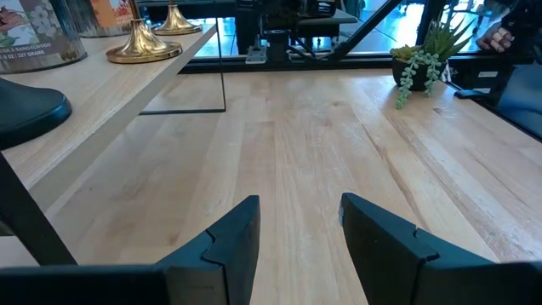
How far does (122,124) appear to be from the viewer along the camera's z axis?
15.8cm

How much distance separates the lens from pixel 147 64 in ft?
0.78

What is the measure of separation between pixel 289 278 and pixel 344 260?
2.00 inches

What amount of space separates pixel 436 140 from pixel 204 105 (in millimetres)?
403

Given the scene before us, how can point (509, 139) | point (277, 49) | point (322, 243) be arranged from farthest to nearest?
point (277, 49), point (509, 139), point (322, 243)

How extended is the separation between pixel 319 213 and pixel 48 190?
0.23 m

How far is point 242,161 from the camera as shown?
37.1 centimetres

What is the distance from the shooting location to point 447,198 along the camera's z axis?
298mm

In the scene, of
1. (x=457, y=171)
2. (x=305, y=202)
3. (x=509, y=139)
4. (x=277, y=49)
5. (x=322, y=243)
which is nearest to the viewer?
(x=322, y=243)

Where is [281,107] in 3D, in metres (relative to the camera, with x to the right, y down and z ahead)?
(0.019, -0.083, 0.516)

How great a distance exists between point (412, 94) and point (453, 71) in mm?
262

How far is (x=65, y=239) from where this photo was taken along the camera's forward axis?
26.6cm

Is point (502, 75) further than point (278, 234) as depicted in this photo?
Yes

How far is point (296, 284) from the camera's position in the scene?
221mm

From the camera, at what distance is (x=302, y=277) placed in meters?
0.23

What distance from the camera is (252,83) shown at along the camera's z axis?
63.7 cm

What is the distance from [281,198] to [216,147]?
144 millimetres

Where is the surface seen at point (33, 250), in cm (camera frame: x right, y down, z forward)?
(-8.6, 3.6, 9.9)

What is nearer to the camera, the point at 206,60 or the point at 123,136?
the point at 123,136

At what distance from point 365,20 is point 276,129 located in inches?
17.17

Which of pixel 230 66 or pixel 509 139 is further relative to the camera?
pixel 230 66

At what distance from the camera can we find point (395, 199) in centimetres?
29.9

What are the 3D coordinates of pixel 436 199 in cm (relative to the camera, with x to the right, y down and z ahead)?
(18.0, 5.2, 29.7)
